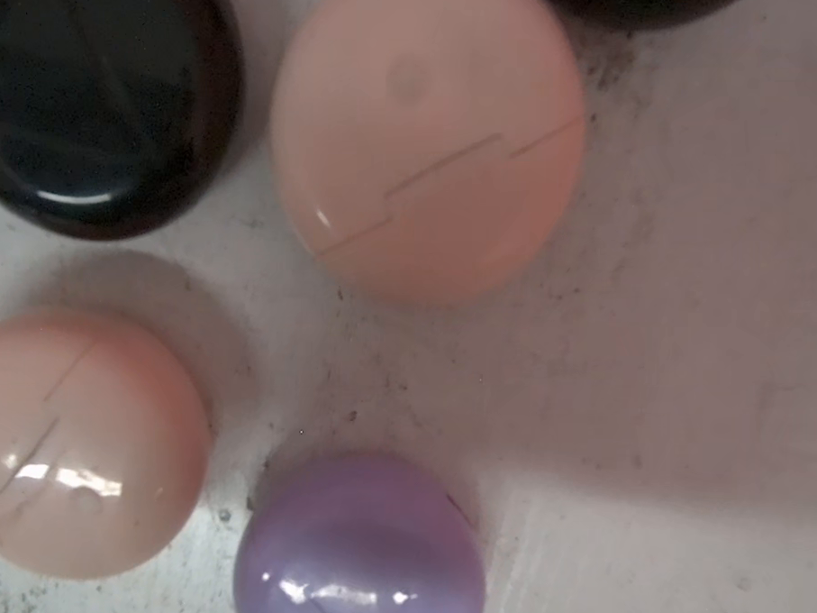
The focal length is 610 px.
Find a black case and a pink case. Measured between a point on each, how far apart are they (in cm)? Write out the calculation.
Black case: at (78, 50), depth ≈ 9.0 cm
Pink case: at (75, 445), depth ≈ 10.5 cm
Difference in the image plane ≈ 5.7 cm
Depth difference = 10.5 − 9.0 = 1.5 cm
Total distance = √(difference in the image plane² + depth difference²) = √(5.7² + 1.5²) = 5.9 cm
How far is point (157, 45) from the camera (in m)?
0.089
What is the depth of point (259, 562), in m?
0.113
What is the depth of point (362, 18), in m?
0.089
